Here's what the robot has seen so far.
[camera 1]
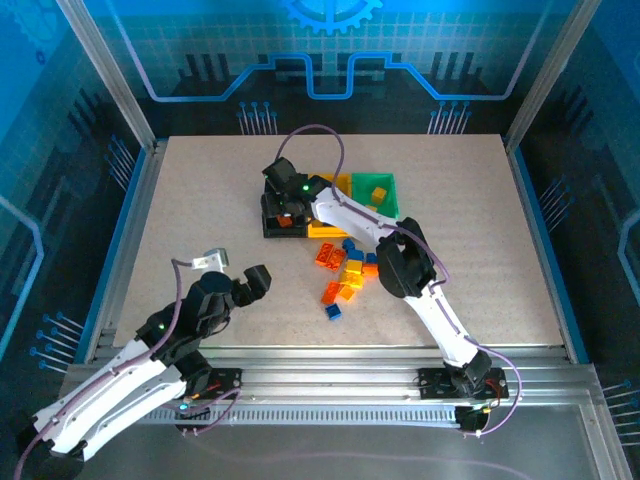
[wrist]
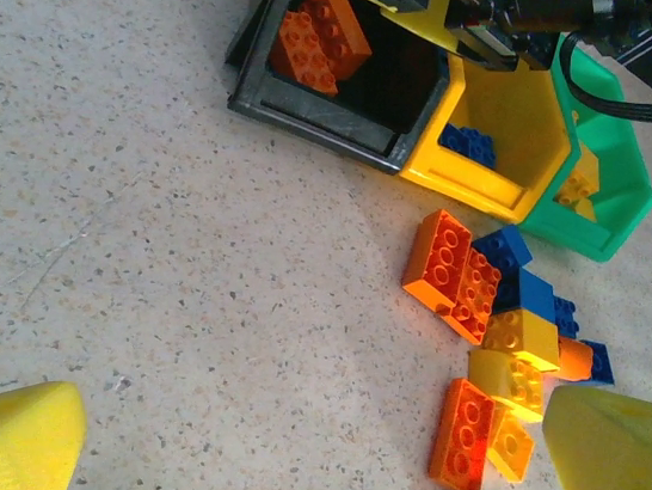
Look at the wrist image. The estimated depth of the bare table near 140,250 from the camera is 22.6 centimetres.
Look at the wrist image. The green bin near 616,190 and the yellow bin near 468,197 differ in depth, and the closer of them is the yellow bin.
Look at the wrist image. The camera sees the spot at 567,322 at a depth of 37.0 centimetres.
